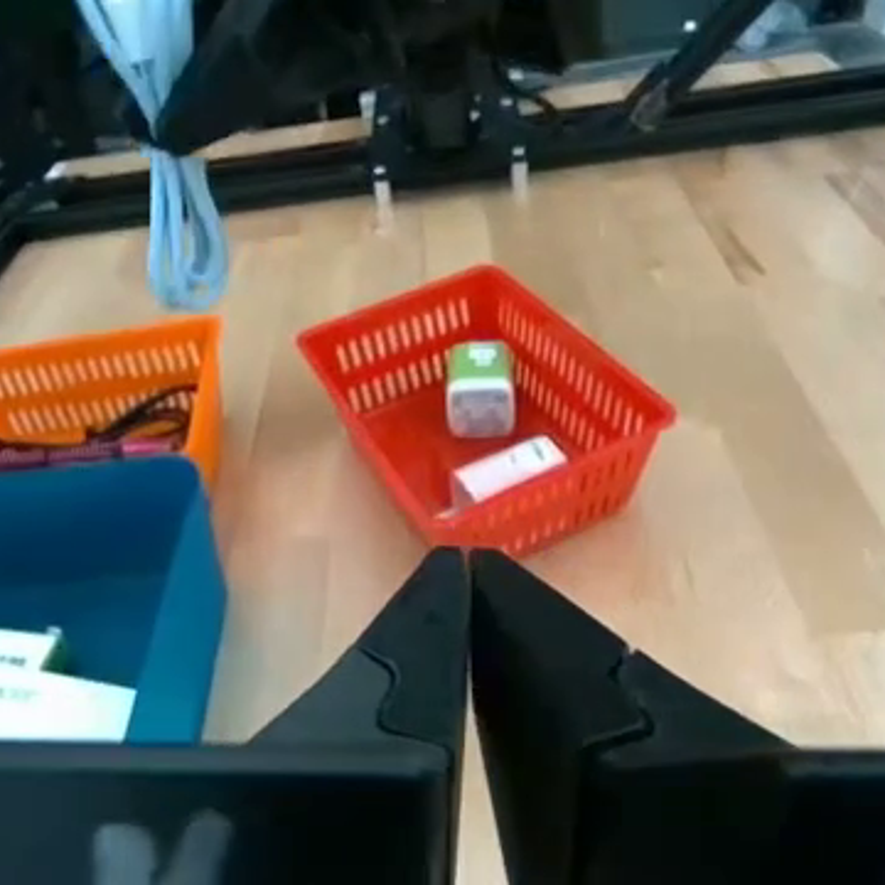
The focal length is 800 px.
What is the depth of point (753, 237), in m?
0.514
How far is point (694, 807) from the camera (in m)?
0.044
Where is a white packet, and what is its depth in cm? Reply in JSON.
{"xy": [510, 468], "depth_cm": 32.4}
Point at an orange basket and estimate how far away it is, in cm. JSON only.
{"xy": [67, 394], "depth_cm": 44.3}
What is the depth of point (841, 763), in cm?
3.5
